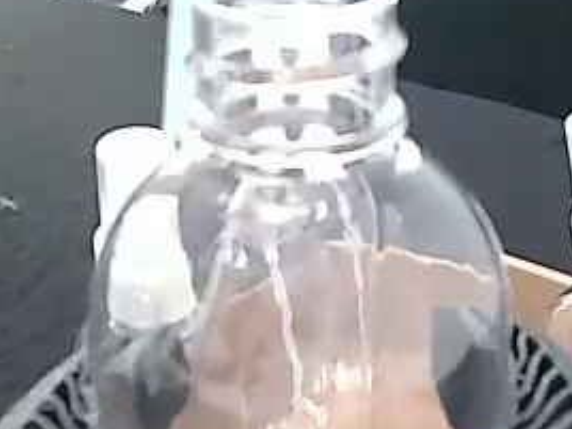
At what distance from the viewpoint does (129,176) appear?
23.3 cm

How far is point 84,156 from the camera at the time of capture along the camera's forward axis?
496 millimetres

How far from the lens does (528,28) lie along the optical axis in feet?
2.348

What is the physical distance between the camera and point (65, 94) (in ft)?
1.801

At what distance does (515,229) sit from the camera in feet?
1.435

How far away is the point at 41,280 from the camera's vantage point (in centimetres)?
41.7

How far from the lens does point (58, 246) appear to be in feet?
1.433
